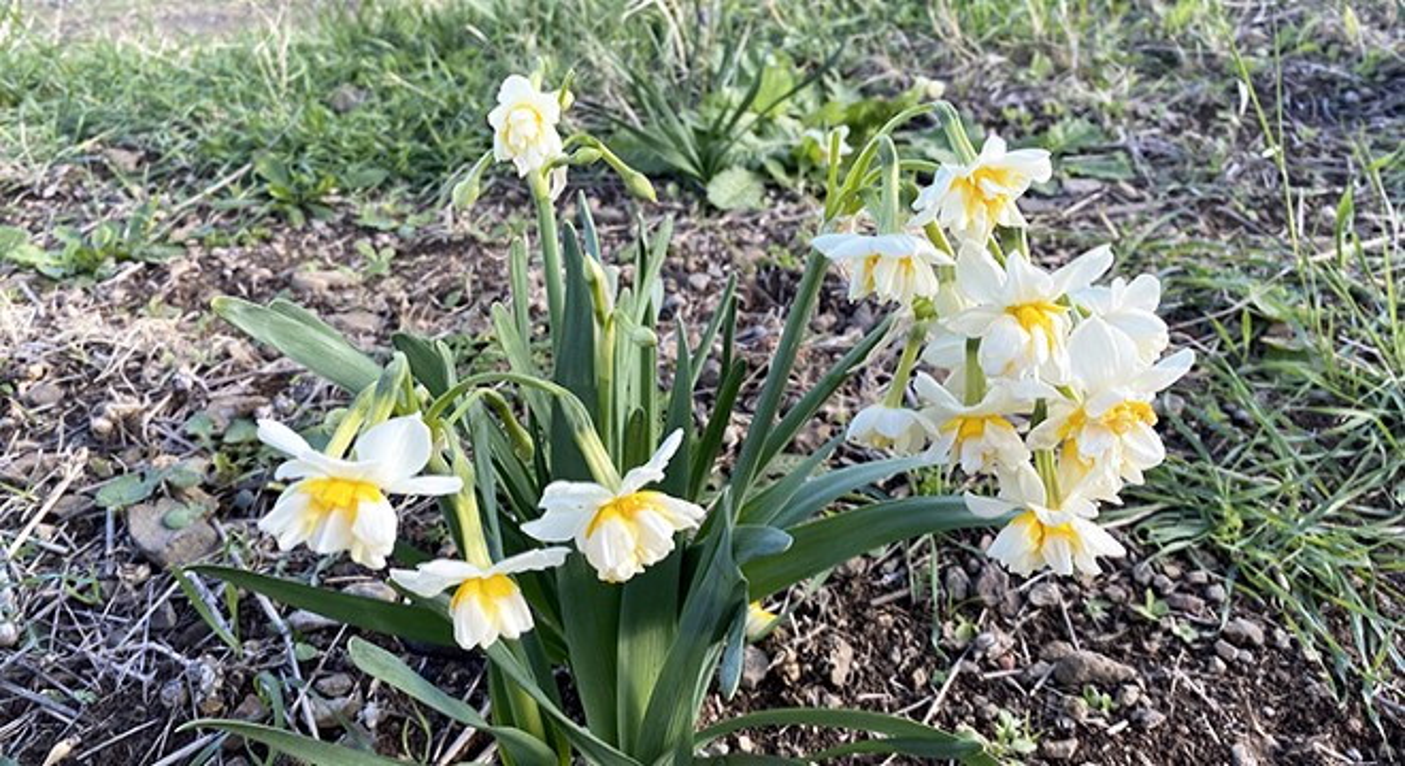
If I drew a straight line from the small rock at pixel x=167, y=537 to the green leaf at pixel x=343, y=607, how long would it be? In m, please. Number only.
0.15
Before I do anything, I need to know how wide the small rock at pixel x=167, y=537 is. In m, please. Number only.
0.03
Can you estimate how far the green flower stem at pixel x=548, y=245 is from the white daffodil flower at pixel x=350, y=488? In m, please. Number only.
0.13
Give me the width of the white daffodil flower at pixel x=350, y=488, please. In m, please. Number only.
0.04
Would you mind estimating how wide the clump of daffodils at pixel x=1010, y=356 is? In m, please. Number only.
0.07
